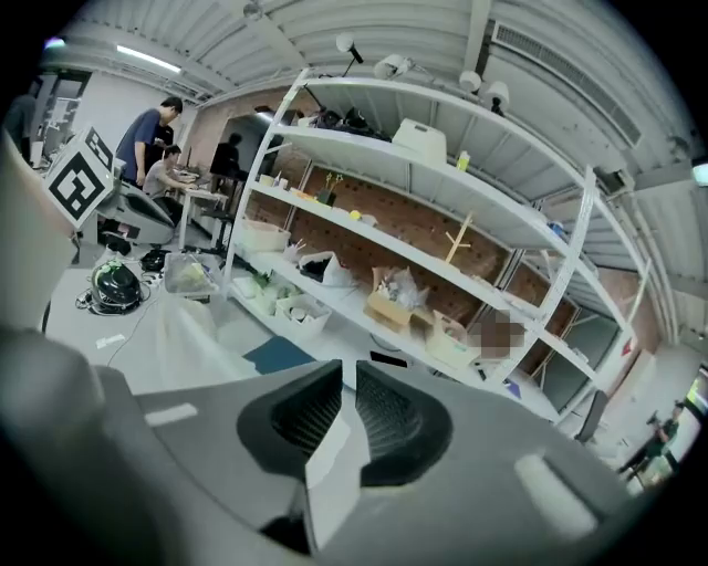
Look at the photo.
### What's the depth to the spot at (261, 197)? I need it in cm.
171.5 centimeters.

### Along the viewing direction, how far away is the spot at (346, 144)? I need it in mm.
756 millimeters.

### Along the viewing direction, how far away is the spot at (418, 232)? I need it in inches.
49.5 inches.

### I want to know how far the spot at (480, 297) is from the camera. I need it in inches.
25.2 inches.

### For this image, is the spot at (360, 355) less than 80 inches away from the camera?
Yes.

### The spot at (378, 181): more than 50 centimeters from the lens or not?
Yes.

